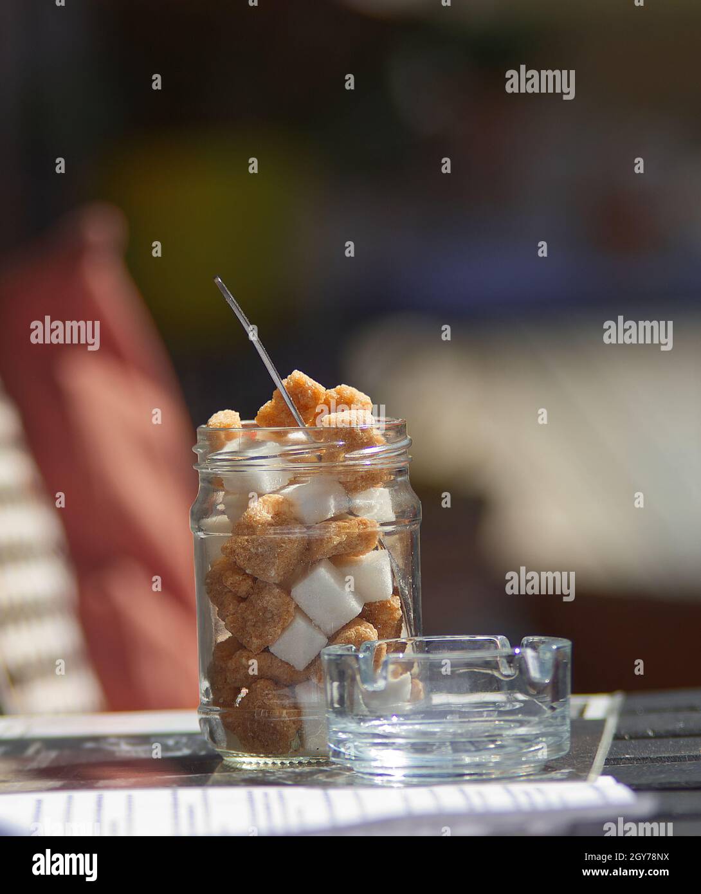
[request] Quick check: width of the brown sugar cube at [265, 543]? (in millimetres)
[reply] ~28 mm.
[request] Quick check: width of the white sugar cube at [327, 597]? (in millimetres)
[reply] ~18 mm.
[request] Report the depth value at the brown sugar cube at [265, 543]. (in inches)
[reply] ~26.2 in.
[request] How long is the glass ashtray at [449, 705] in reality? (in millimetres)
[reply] ~88 mm.
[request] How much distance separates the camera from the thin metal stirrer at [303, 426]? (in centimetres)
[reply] ~69.3 cm.
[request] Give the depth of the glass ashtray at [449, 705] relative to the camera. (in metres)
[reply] ~0.647 m.
